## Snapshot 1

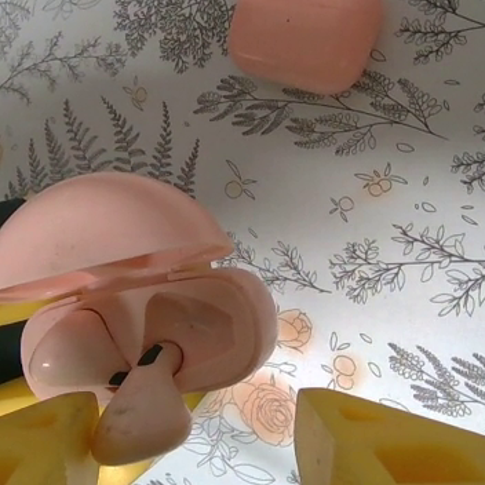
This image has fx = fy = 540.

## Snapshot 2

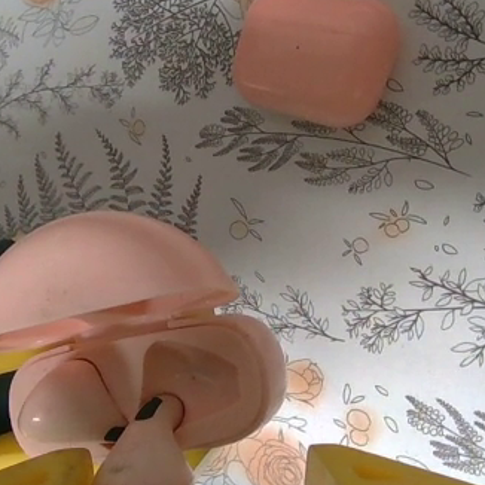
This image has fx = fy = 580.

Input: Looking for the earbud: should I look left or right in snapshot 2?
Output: left
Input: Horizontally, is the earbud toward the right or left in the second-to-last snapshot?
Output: left
